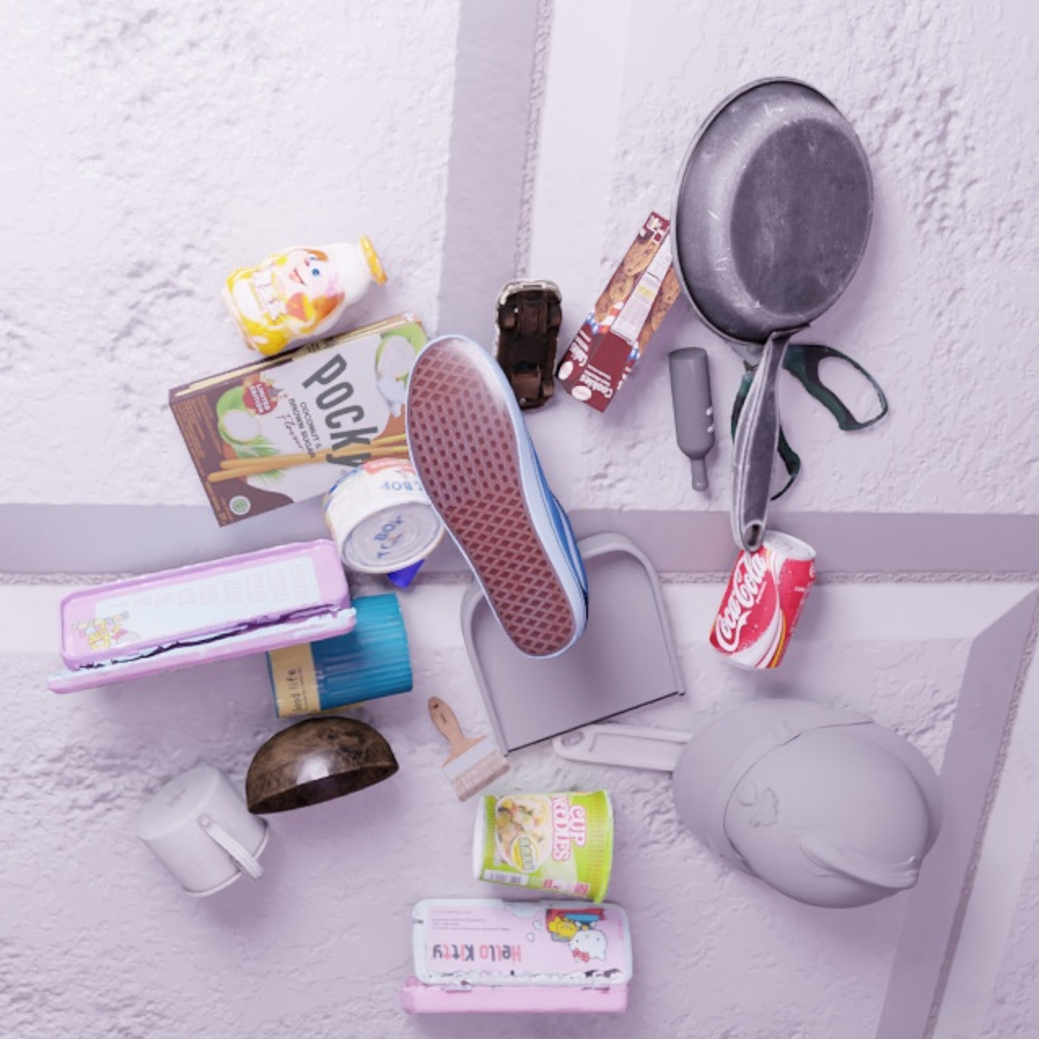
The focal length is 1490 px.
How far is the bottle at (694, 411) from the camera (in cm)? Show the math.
Edges: (686, 347), (701, 493)
Physical size ≈ 11.4 cm
Size in pixels = sqrt((701 - 686)^2 + (493 - 347)^2) = 147 px
Distance from the camera = focal length * physical size / size in pixels = 1490 * 11.4 / 147 = 115.6 cm
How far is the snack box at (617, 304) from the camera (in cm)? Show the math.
Edges: (671, 223), (567, 393)
Physical size ≈ 14.6 cm
Size in pixels = sqrt((671 - 567)^2 + (393 - 223)^2) = 199 px
Distance from the camera = focal length * physical size / size in pixels = 1490 * 14.6 / 199 = 109.3 cm
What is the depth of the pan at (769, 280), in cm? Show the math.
Edges: (868, 157), (733, 537)
Physical size ≈ 29.8 cm
Size in pixels = sqrt((868 - 733)^2 + (537 - 157)^2) = 403 px
Distance from the camera = focal length * physical size / size in pixels = 1490 * 29.8 / 403 = 110.2 cm
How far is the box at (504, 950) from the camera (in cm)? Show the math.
Edges: (411, 955), (633, 955)
Physical size ≈ 19.7 cm
Size in pixels = 633 - 411 = 222 px
Distance from the camera = focal length * physical size / size in pixels = 1490 * 19.7 / 222 = 132.2 cm
